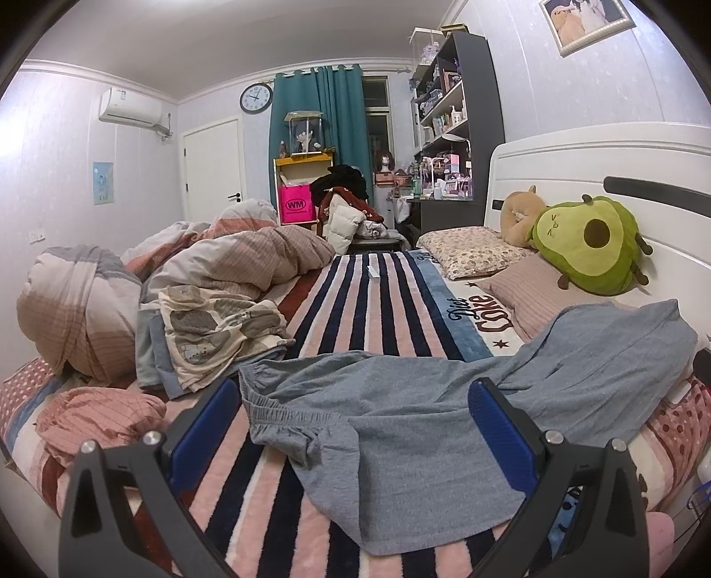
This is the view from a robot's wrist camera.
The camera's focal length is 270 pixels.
Comparing the surface at (206,103) with the bed seen at (382,303), the object at greater depth is the surface at (206,103).
When the surface at (518,98) and the surface at (180,135) are compared by camera distance, the farther is the surface at (180,135).
Relative to the camera, the surface at (376,224) sits at a depth of 2.07 meters.
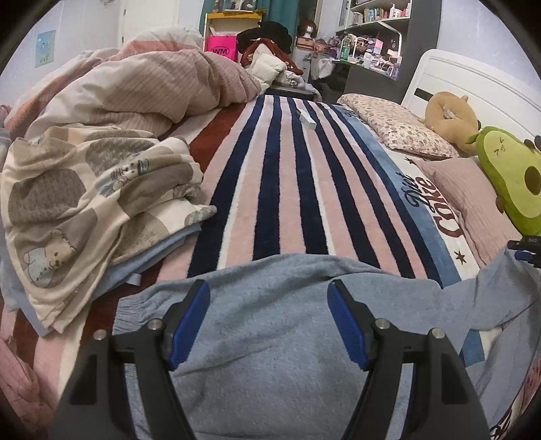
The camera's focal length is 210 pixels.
Comparing the surface at (385,367) with the floral pillow seen at (399,125), the object at greater depth is the floral pillow seen at (399,125).
When the crumpled duvet seen at (135,95) and the surface at (365,71) are compared by camera distance, the farther is the surface at (365,71).
Relative to the camera, the striped blanket seen at (287,190) sits at a depth of 0.35 meters.
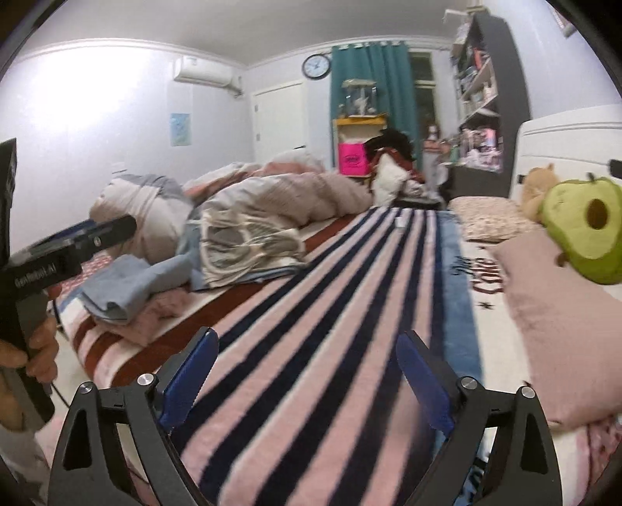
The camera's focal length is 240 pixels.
Comparing the pink garment seen at (152,319) with the surface at (475,272), the object at greater depth is the surface at (475,272).
When the surface at (219,324) and the surface at (319,190) are compared by camera distance, the farther is the surface at (319,190).
Relative to the camera, the surface at (340,118) sits at a depth of 2.54 meters.
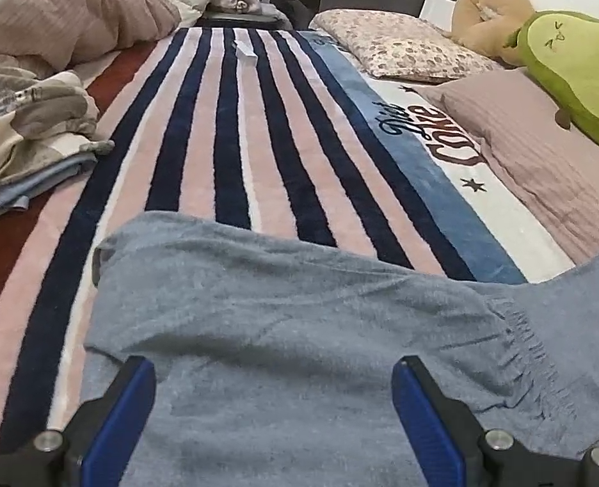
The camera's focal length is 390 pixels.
Comparing the gathered elastic waistband seen at (527,358) with the striped blanket seen at (252,146), the object at greater depth is the striped blanket.
When the surface at (240,294) and the surface at (42,263) are compared by camera distance, the farther is the surface at (42,263).
Relative to the camera, the surface at (335,484) sits at a depth of 0.15 meters.
